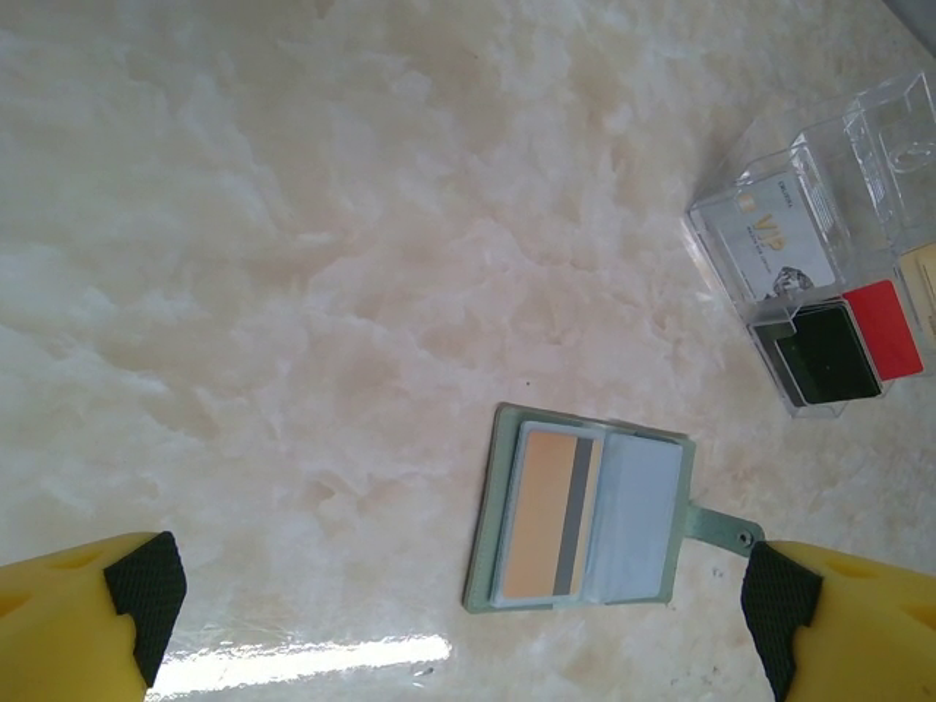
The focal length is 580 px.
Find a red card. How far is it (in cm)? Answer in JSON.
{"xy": [875, 307], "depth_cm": 37.6}
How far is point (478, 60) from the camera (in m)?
0.28
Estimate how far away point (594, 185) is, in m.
0.32
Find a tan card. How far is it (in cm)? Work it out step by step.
Pixel: (553, 496)
Edges: (538, 597), (560, 433)
Size in the image = sqrt((560 - 538)**2 + (597 - 433)**2) = 165 px
Real size ~ 8.7 cm
Depth = focal length * real size / size in the image = 580 * 8.7 / 165 = 30.6 cm
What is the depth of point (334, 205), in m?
0.24
